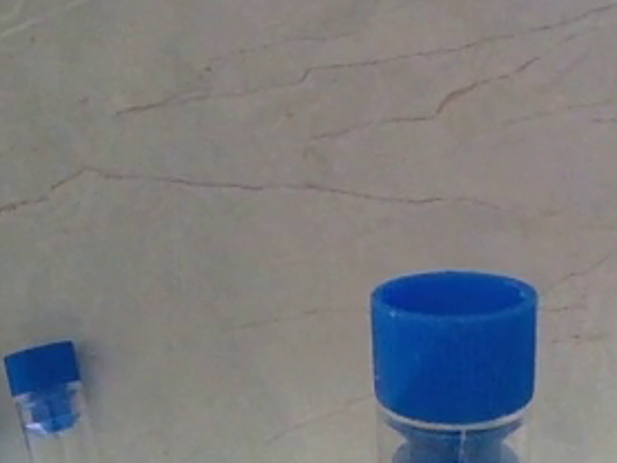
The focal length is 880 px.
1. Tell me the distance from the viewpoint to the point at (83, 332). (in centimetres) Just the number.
22.6
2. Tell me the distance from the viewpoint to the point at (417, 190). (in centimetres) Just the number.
21.2
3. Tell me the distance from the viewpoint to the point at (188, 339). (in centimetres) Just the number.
22.0
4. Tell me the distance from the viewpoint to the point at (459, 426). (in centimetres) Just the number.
7.6
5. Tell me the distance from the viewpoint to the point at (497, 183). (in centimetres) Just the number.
20.8
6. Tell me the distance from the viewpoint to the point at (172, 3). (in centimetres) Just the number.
22.9
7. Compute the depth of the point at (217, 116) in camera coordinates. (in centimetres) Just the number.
22.4
